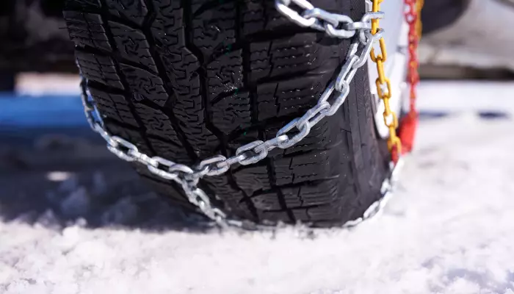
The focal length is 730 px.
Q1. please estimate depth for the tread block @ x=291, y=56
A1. 43.0 centimetres

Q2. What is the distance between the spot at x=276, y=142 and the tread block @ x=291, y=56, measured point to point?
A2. 5.8 centimetres

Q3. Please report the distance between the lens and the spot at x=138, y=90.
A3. 46.8 centimetres

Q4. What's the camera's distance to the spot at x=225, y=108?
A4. 45.7 centimetres

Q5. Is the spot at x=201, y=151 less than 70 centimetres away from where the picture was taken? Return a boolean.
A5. true

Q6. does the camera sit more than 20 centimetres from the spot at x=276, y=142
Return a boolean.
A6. true

